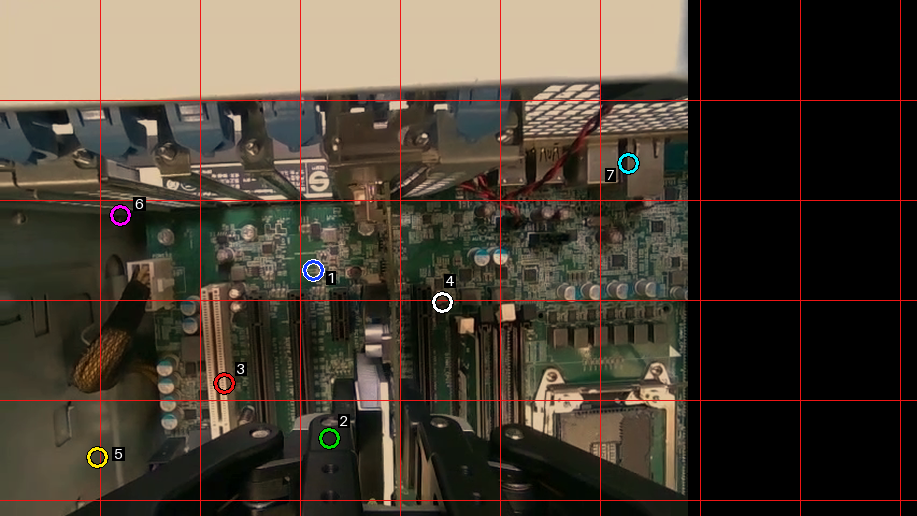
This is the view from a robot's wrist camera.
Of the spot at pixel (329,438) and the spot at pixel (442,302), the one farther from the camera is the spot at pixel (442,302).
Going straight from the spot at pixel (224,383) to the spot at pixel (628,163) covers 0.21 m.
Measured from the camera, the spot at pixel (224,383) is 0.20 m away.
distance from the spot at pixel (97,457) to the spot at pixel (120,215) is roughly 0.11 m
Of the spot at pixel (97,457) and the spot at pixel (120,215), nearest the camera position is the spot at pixel (97,457).
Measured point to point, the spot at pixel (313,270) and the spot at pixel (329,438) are 0.12 m apart.
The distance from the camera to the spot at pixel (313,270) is 0.21 m.
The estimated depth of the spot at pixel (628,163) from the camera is 0.18 m.
